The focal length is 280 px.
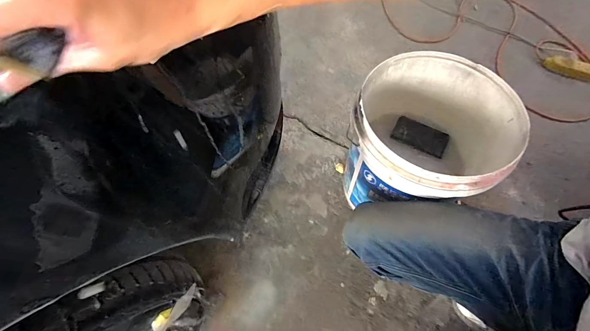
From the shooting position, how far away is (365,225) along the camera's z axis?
55.2 centimetres

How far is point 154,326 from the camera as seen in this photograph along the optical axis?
382 mm

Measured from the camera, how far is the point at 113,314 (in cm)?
31.8

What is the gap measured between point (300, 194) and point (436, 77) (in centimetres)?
47.4

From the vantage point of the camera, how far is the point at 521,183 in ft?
2.765

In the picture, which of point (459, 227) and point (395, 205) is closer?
point (459, 227)

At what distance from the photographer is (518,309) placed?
1.376 feet

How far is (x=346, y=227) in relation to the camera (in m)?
0.572

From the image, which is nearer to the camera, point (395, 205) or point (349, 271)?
point (395, 205)

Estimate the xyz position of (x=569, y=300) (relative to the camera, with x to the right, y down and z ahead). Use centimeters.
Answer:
(38.8, 19.2, 39.7)

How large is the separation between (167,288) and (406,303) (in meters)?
0.579

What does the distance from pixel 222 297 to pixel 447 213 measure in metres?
0.591

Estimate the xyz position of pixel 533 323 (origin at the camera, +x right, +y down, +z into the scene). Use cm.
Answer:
(34.1, 22.7, 40.1)

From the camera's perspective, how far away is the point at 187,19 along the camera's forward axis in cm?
17.2

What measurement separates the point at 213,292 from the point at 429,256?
1.802ft

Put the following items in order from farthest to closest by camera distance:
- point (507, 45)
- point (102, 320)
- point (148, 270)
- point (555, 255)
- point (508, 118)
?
1. point (507, 45)
2. point (508, 118)
3. point (555, 255)
4. point (148, 270)
5. point (102, 320)

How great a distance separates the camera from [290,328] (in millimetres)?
693

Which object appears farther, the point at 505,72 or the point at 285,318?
the point at 505,72

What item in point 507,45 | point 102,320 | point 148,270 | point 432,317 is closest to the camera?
point 102,320

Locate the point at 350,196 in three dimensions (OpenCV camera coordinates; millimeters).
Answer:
(155, 87, 782)

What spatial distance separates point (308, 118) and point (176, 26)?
0.828m

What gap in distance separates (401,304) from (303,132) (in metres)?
0.577

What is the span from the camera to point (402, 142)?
71.7 centimetres
